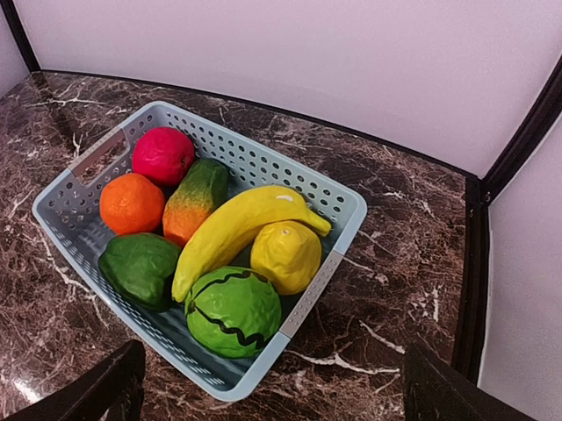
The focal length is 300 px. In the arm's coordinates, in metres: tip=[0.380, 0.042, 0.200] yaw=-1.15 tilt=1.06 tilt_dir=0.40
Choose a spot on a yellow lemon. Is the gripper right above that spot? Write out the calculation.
Yellow lemon: pixel (285, 254)
Where the gripper would land: (267, 385)
Error right in the image ≈ 0.013 m
Error up in the image ≈ 0.102 m
Image right, in the arm's axes = (cos(yaw), sin(yaw)) = (cos(-1.15), sin(-1.15)) = (0.408, -0.913)
Image up, in the arm's axes = (-sin(yaw), cos(yaw)) = (0.913, 0.408)
Move = error right × image right + error up × image up = 0.013 × (0.408, -0.913) + 0.102 × (0.913, 0.408) = (0.098, 0.030) m
Target = tip + move = (0.380, 0.042) + (0.098, 0.030) = (0.478, 0.072) m
Distance to move = √(0.098² + 0.030²) = 0.102 m
Lined up (within 0.02 m)? 0.102 ≥ 0.02, so no
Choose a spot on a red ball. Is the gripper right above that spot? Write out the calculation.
Red ball: pixel (162, 155)
Where the gripper would land: (267, 385)
Error right in the image ≈ -0.121 m
Error up in the image ≈ 0.223 m
Image right, in the arm's axes = (cos(yaw), sin(yaw)) = (cos(-1.15), sin(-1.15)) = (0.408, -0.913)
Image up, in the arm's axes = (-sin(yaw), cos(yaw)) = (0.913, 0.408)
Move = error right × image right + error up × image up = -0.121 × (0.408, -0.913) + 0.223 × (0.913, 0.408) = (0.154, 0.201) m
Target = tip + move = (0.380, 0.042) + (0.154, 0.201) = (0.534, 0.243) m
Distance to move = √(0.154² + 0.201²) = 0.253 m
Lined up (within 0.02 m)? 0.253 ≥ 0.02, so no
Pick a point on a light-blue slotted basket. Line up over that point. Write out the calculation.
Light-blue slotted basket: pixel (312, 294)
Where the gripper would land: (267, 385)
Error right in the image ≈ 0.031 m
Error up in the image ≈ 0.065 m
Image right, in the arm's axes = (cos(yaw), sin(yaw)) = (cos(-1.15), sin(-1.15)) = (0.408, -0.913)
Image up, in the arm's axes = (-sin(yaw), cos(yaw)) = (0.913, 0.408)
Move = error right × image right + error up × image up = 0.031 × (0.408, -0.913) + 0.065 × (0.913, 0.408) = (0.072, -0.002) m
Target = tip + move = (0.380, 0.042) + (0.072, -0.002) = (0.452, 0.040) m
Distance to move = √(0.072² + (-0.002)²) = 0.072 m
Lined up already (within 0.02 m)? 0.072 ≥ 0.02, so no
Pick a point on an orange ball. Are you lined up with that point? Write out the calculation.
Orange ball: pixel (132, 203)
Where the gripper would land: (267, 385)
Error right in the image ≈ -0.140 m
Error up in the image ≈ 0.158 m
Image right, in the arm's axes = (cos(yaw), sin(yaw)) = (cos(-1.15), sin(-1.15)) = (0.408, -0.913)
Image up, in the arm's axes = (-sin(yaw), cos(yaw)) = (0.913, 0.408)
Move = error right × image right + error up × image up = -0.140 × (0.408, -0.913) + 0.158 × (0.913, 0.408) = (0.087, 0.192) m
Target = tip + move = (0.380, 0.042) + (0.087, 0.192) = (0.467, 0.234) m
Distance to move = √(0.087² + 0.192²) = 0.211 m
Lined up (within 0.02 m)? 0.211 ≥ 0.02, so no
